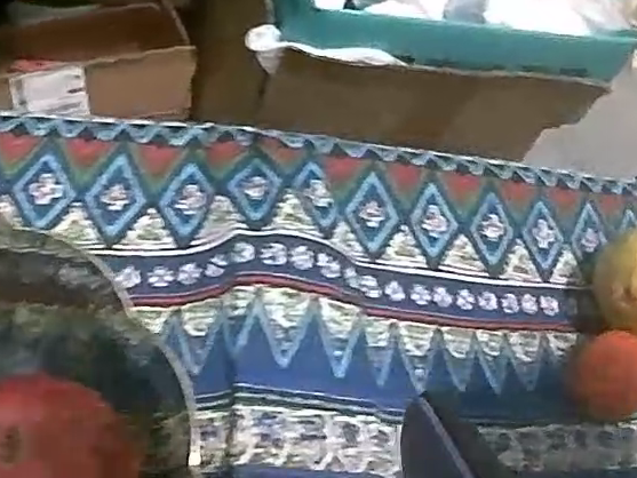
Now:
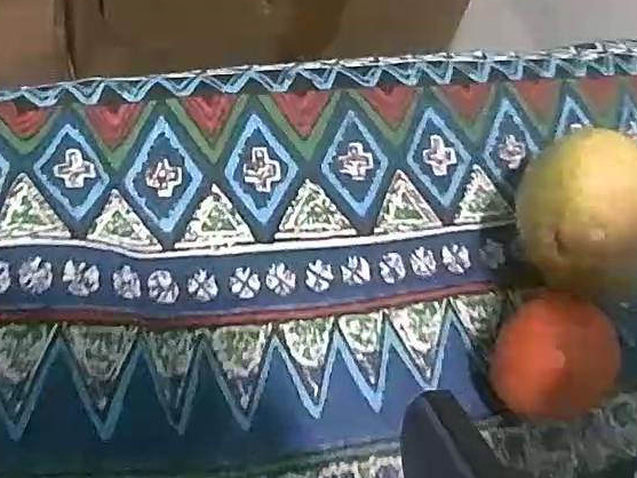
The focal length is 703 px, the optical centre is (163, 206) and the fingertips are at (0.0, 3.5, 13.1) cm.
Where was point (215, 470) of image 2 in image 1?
[400, 414]
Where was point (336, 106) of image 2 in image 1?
[483, 188]
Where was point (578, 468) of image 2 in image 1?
[621, 462]
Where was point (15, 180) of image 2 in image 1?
[284, 191]
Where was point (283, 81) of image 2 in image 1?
[450, 164]
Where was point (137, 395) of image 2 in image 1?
[358, 353]
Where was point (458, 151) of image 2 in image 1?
[555, 233]
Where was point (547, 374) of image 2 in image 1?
[607, 390]
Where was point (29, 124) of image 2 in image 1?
[285, 156]
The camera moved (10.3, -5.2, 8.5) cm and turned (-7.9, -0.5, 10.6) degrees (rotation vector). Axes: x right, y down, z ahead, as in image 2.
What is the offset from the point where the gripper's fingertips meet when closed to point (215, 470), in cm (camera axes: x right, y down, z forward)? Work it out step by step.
Match in image 1: (400, 414)
Lens distortion: too large to triangulate
Estimated depth ≈ 21.1 cm
Right of the camera ≈ 1.7 cm
Down from the camera ≈ 8.4 cm
From the fingertips = (right, down, depth) - fingertips = (1.7, 8.4, 21.1) - (0.0, 3.5, 13.1) = (1.7, 4.9, 8.0) cm
Between the fingers? no
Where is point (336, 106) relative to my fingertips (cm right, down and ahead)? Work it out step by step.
Match in image 1: (483, 188)
Lens distortion: too large to triangulate
Estimated depth ≈ 26.5 cm
Right of the camera ≈ 6.7 cm
Down from the camera ≈ -3.8 cm
From the fingertips = (right, down, depth) - fingertips = (6.7, -3.8, 26.5) - (0.0, 3.5, 13.1) = (6.7, -7.3, 13.4) cm
Between the fingers? no
